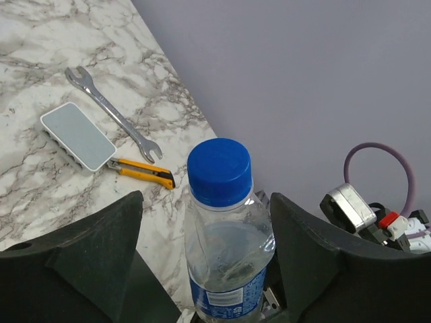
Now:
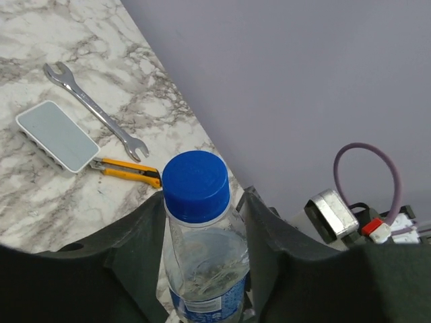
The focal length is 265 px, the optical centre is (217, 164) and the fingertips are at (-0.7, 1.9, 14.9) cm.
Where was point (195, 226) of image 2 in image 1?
[219, 210]
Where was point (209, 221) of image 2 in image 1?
[232, 204]
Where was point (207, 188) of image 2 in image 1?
[231, 171]
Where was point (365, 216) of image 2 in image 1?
[380, 214]
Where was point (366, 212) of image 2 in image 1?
[382, 212]
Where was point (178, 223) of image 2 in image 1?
[201, 207]
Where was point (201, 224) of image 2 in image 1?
[224, 208]
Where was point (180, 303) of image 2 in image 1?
[200, 296]
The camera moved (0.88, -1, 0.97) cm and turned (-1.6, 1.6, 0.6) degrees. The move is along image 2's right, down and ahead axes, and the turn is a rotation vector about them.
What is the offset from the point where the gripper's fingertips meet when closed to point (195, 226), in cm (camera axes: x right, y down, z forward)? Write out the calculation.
Match in image 1: (219, 210)
Lens distortion: small
With the camera's turn undone = (219, 210) rotated by (1.6, -1.6, -0.6) degrees = (212, 202)
Shift in y = 202 - 226 = -24 px
Pixels from centre = 202 - 164 = 38 px
Depth = (focal length × move down - pixels from centre × move ahead) / shift = (265 × (-1) - 38 × 0.97) / (-24) = (-265 - 36.86) / (-24) = -301.86 / (-24) = 12.6 cm
Right of the camera = (x - centre x) × depth / focal length = (195 - 217) × 12.6 / 265 = -1.0 cm
Down from the camera = (y - centre y) × depth / focal length = (226 - 164) × 12.6 / 265 = 2.9 cm
From the fingertips = (right, down, depth) - fingertips = (-1.0, 2.9, 12.6) - (-0.7, 1.9, 14.9) = (-0.3, 1.0, -2.3) cm
Between the fingers? maybe
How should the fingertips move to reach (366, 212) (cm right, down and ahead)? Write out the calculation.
Match in image 1: (382, 212)
Lens distortion: small
With the camera's turn undone = (382, 212) rotated by (1.6, -1.6, -0.6) degrees = (372, 202)
Shift in y = 202 - 212 = -10 px
Pixels from centre = 202 - 164 = 38 px
Depth = (focal length × move down - pixels from centre × move ahead) / shift = (265 × (-1) - 38 × 0.97) / (-10) = (-265 - 36.86) / (-10) = -301.86 / (-10) = 30.2 cm
Right of the camera ≈ 17.2 cm
Down from the camera ≈ 5.6 cm
From the fingertips = (right, down, depth) - fingertips = (17.2, 5.6, 30.2) - (-0.7, 1.9, 14.9) = (17.9, 3.7, 15.3) cm
Between the fingers? no
